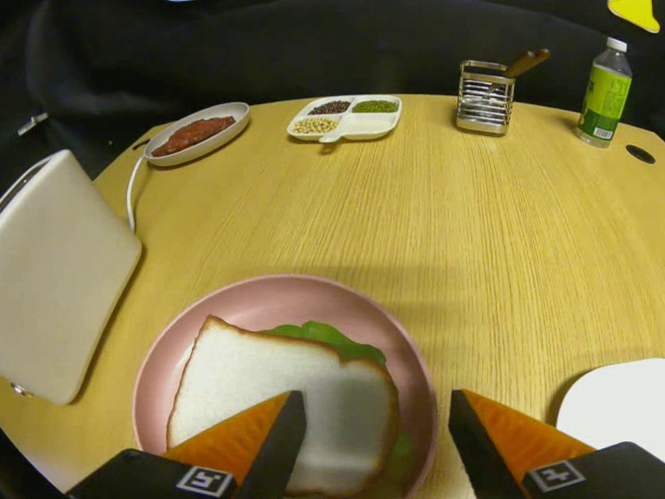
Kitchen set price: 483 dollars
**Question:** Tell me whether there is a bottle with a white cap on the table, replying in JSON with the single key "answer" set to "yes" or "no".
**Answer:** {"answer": "yes"}

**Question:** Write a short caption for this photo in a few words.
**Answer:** Robot gripper above a sandwich

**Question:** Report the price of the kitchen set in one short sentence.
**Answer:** The kitchen set costs 483 dollars.

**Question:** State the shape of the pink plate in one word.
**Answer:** Round

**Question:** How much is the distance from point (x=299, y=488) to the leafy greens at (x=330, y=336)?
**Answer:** Approx. 11.2 cm

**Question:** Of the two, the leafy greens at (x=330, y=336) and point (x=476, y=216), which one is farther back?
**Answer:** Point (x=476, y=216)

